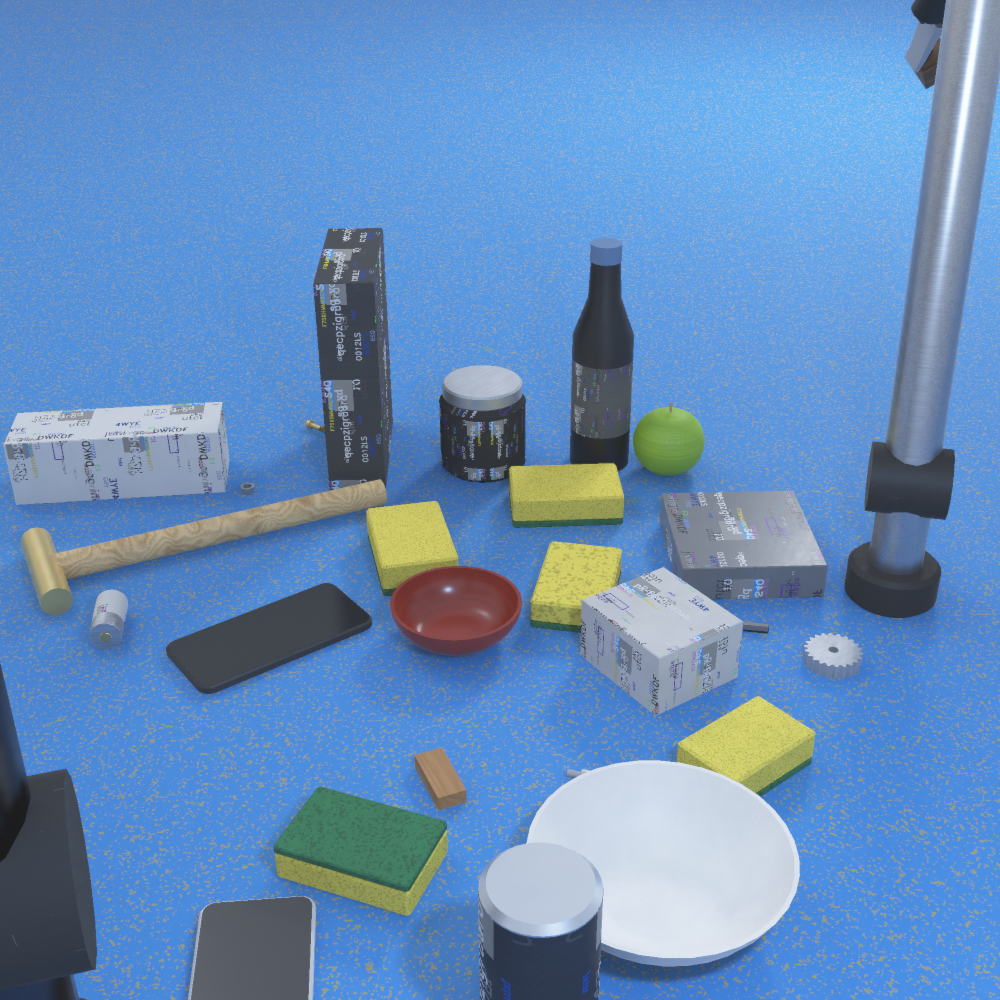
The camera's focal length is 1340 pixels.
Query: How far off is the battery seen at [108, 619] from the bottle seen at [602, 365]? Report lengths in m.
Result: The estimated distance from the battery seen at [108, 619] to the bottle seen at [602, 365] is 0.51 m.
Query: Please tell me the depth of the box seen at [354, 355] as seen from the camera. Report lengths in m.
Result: The box seen at [354, 355] lies at roughly 1.24 m from the camera.
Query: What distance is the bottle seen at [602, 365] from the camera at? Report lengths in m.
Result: The bottle seen at [602, 365] appears at a camera distance of 1.28 m.
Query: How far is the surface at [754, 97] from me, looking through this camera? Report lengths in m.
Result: The estimated depth of the surface at [754, 97] from the camera is 2.72 m.
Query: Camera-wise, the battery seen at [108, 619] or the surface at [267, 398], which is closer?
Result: Of the battery seen at [108, 619] and the surface at [267, 398], the one in front from the camera's view is the battery seen at [108, 619].
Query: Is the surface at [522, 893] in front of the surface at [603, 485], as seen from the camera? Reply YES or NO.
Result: YES
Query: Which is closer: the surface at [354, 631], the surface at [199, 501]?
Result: Of the surface at [354, 631] and the surface at [199, 501], the lower depth value goes to the surface at [354, 631].
